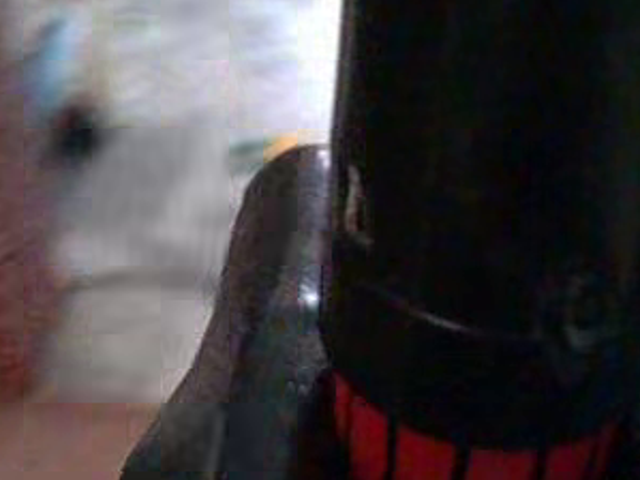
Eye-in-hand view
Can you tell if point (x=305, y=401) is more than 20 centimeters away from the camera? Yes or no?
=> no
